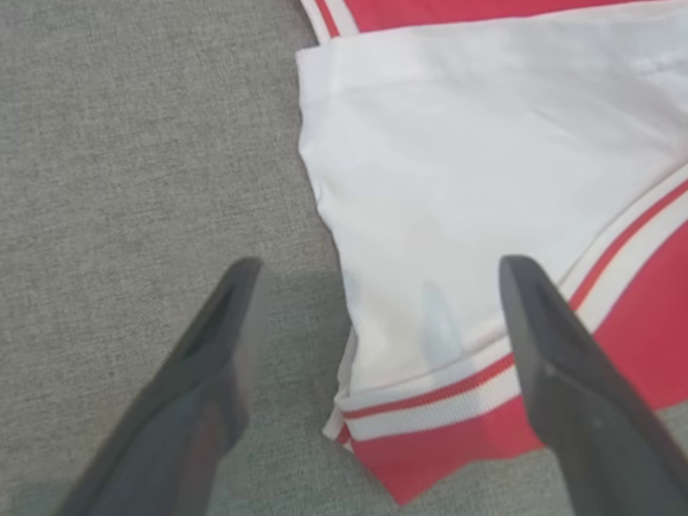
how far away is the spot at pixel (75,464) from the camera in this shot
It's 0.182 meters away.
Which one's further back, the spot at pixel (553,225) or the spot at pixel (182,384)?
the spot at pixel (553,225)
Compute the depth of the spot at pixel (365,284) in camera coordinates.
It's 0.178 meters away.
I want to know how far the spot at pixel (75,464) is from the spot at pixel (335,134).
Approximately 0.123 meters.
Distance of the spot at pixel (355,412) from the lens?
About 0.168 meters from the camera.
What depth does the camera see the spot at pixel (335,134) at?
It's 0.185 meters away.
Find the depth of the spot at pixel (96,32).
The spot at pixel (96,32) sits about 0.190 meters away.
